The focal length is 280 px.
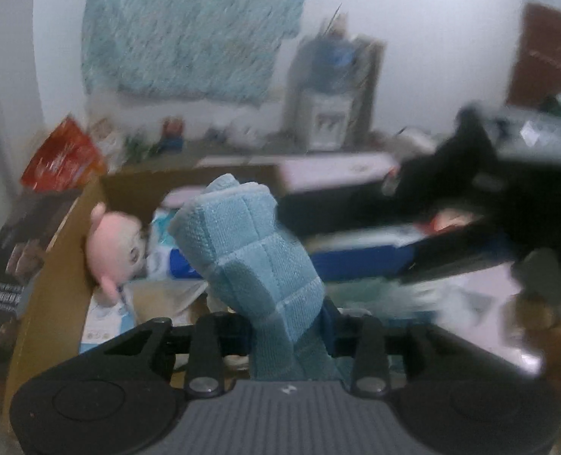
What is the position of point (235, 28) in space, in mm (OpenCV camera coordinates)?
(-260, -1131, 1298)

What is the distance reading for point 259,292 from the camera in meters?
0.102

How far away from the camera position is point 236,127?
160.0 centimetres

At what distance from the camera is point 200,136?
66.40 inches

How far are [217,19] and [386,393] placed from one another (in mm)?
1730

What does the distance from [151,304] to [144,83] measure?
1.566 meters

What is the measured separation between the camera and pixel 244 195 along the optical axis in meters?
0.105

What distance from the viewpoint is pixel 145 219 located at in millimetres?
407

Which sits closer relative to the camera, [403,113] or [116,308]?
[116,308]

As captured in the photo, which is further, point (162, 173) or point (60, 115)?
point (60, 115)

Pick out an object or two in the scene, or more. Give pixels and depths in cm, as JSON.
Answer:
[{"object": "folded light-blue towel", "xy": [255, 250], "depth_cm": 10.3}, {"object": "open cardboard box", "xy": [58, 266], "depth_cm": 22.5}, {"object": "red snack bag", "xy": [62, 160], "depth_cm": 98.2}, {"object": "pink plush doll", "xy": [115, 243], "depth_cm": 28.6}]

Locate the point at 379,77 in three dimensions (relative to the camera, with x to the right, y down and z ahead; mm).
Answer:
(629, -970, 1558)

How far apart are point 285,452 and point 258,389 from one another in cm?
2.0

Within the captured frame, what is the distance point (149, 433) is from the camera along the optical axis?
3.9cm

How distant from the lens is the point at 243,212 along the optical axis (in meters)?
0.104

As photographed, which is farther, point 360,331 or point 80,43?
point 80,43

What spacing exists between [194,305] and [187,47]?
1.561 meters

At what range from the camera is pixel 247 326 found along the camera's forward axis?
0.101 m
